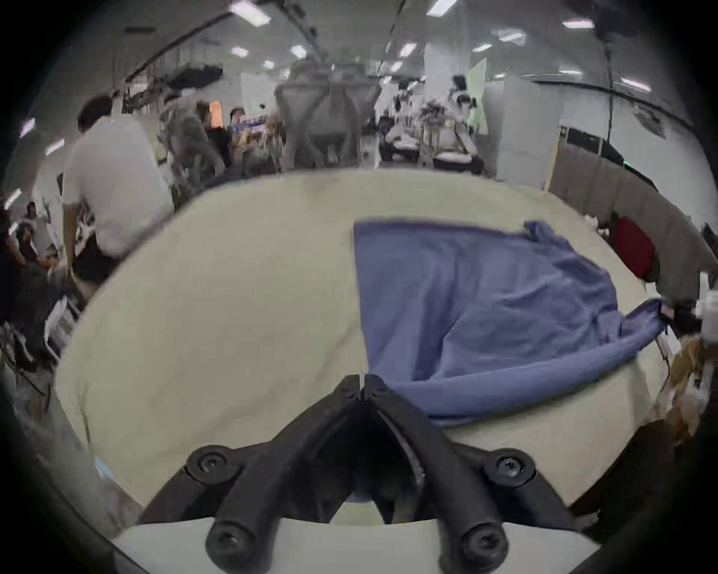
The camera is separated from the point at (234,361) by 217mm.
Seen from the camera, the point at (494,167) lies at a depth of 2415mm.
The picture puts the point at (433,145) at a depth of 3085mm.
The point at (361,250) is at a depth of 370mm.
For the point at (366,282) versus the point at (259,341), the deeper object is the point at (366,282).
